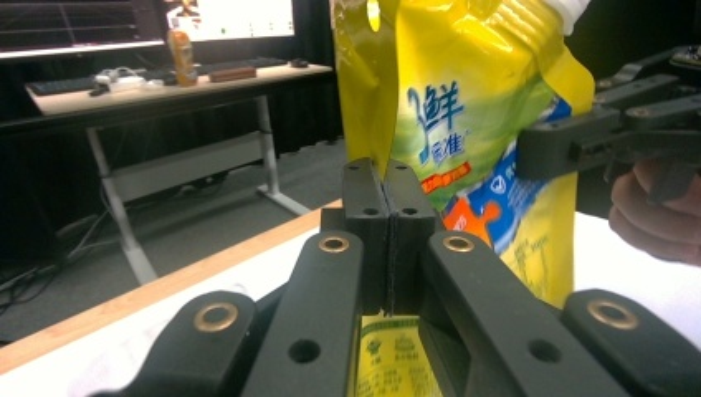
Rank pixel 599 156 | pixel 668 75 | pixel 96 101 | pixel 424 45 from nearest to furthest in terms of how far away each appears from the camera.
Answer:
pixel 424 45
pixel 599 156
pixel 668 75
pixel 96 101

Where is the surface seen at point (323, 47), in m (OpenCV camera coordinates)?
(-0.181, -0.997, 2.353)

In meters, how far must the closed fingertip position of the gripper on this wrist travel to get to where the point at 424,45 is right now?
0.054

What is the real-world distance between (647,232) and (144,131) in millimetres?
2064

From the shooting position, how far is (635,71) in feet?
0.606

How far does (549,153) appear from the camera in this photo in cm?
14.6

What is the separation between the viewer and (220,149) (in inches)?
71.33

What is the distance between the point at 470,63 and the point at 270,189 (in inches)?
77.58

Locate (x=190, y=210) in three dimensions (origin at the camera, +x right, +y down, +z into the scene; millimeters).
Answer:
(-868, 65, 1944)

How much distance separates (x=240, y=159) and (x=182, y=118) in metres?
0.394

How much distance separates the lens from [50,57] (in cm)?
124.3

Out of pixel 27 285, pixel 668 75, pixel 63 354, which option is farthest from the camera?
pixel 27 285

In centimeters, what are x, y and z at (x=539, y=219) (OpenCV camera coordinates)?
(9.2, 1.0, 17.5)

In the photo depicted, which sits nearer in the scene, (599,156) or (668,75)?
(599,156)

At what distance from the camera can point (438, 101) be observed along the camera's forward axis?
0.412ft

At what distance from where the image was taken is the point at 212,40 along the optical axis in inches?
61.55

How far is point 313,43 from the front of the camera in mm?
2280

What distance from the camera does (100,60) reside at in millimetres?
1355

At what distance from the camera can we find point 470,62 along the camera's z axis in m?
0.122

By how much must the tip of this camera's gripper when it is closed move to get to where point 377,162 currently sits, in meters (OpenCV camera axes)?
(-0.001, -0.014, 0.009)

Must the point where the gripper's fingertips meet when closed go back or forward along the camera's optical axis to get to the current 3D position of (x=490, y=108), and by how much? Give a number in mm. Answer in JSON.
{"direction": "forward", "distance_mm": 21}

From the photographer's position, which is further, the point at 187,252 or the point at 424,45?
the point at 187,252

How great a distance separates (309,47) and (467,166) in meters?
2.345

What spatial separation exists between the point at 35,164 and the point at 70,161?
125 mm

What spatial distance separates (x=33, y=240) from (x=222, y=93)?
103.7 cm

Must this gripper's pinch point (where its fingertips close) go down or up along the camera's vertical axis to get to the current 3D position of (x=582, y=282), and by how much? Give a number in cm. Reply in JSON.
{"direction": "down", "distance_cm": 9.6}

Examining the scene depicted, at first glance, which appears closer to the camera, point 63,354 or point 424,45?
point 424,45
